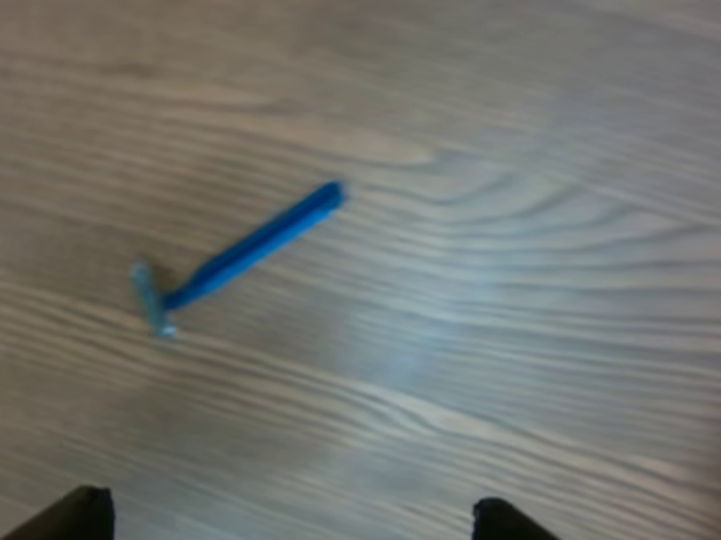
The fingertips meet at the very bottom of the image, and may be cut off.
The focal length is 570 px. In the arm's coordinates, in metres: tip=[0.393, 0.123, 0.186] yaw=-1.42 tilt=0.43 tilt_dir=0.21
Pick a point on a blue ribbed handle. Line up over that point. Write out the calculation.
Blue ribbed handle: at (290, 225)
Where the gripper would land: (298, 373)
Offset right in the image ≈ -0.005 m
Offset up in the image ≈ 0.075 m
Image right, in the arm's axes = (cos(yaw), sin(yaw)) = (cos(-1.42), sin(-1.42)) = (0.150, -0.989)
Image up, in the arm's axes = (-sin(yaw), cos(yaw)) = (0.989, 0.150)
Move = offset right × image right + offset up × image up = -0.005 × (0.150, -0.989) + 0.075 × (0.989, 0.150) = (0.073, 0.016) m
Goal = tip + move = (0.393, 0.123) + (0.073, 0.016) = (0.466, 0.139) m
Length of the move = √(0.073² + 0.016²) = 0.075 m
Lined up already (within 0.02 m)? 0.075 ≥ 0.02, so no
